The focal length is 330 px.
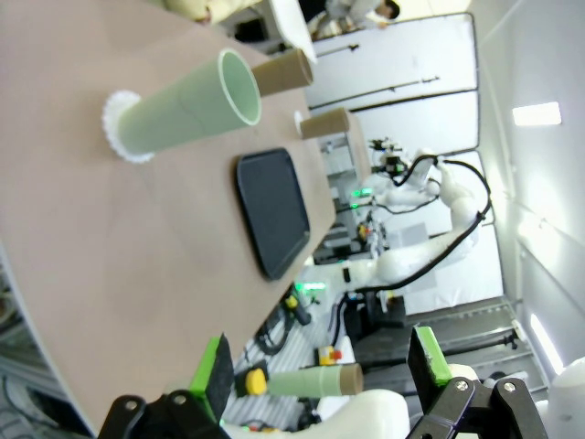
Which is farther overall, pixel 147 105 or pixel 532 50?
pixel 532 50

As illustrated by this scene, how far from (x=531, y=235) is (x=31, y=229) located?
4.43 meters

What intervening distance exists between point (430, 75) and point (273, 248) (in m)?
3.85

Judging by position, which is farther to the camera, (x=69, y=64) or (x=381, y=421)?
(x=381, y=421)

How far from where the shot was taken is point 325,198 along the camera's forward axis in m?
1.23

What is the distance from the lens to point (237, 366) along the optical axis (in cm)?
73.1

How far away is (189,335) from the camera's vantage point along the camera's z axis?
1.362 ft

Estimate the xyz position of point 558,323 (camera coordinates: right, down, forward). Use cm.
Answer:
(294.3, 108.4, 271.6)

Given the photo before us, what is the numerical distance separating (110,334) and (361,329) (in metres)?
2.75

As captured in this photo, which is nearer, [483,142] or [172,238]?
[172,238]

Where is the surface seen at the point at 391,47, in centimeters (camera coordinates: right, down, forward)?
(120.1, -213.6, 348.9)

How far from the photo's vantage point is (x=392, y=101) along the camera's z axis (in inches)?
148.02

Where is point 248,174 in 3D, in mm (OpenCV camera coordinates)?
(-87, -102, 662)

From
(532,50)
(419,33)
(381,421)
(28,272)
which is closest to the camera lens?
(28,272)

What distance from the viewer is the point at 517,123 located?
3084 millimetres

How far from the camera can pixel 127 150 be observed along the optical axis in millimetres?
369

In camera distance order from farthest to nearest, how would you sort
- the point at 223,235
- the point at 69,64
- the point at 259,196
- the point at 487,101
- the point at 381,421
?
the point at 487,101
the point at 259,196
the point at 223,235
the point at 381,421
the point at 69,64

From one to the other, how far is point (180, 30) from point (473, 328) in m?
4.55

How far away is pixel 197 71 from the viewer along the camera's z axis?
0.31 m

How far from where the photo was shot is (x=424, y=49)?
11.319 ft

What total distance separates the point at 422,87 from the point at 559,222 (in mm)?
2263

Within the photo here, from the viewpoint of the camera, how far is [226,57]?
0.32 meters

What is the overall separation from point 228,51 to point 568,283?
3.67 metres
